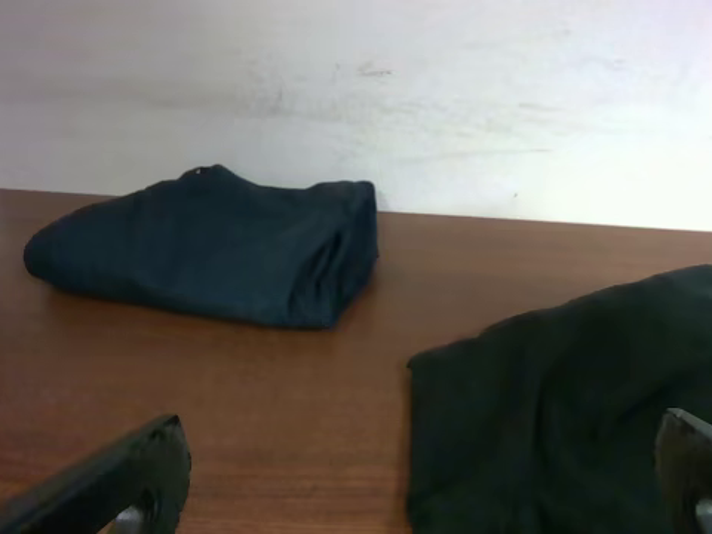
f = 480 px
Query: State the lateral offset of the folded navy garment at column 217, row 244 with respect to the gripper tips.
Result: Left 7.3 inches.
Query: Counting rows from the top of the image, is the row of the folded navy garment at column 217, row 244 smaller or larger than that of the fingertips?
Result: Smaller.
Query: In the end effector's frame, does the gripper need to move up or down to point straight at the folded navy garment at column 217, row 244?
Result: Down.
